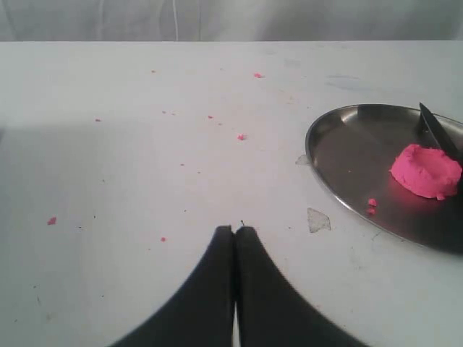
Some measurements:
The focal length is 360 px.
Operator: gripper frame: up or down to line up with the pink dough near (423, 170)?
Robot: down
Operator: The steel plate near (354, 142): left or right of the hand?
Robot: right
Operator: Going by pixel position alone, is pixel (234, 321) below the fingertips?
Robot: yes
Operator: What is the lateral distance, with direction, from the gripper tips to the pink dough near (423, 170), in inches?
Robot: 7.9in to the right
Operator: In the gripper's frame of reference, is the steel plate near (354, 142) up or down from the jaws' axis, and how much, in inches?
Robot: 2.7in down
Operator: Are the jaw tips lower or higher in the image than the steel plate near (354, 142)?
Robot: lower
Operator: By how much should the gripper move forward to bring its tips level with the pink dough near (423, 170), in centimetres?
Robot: approx. 24.7cm
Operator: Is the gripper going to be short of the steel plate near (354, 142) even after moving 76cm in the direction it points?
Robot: no
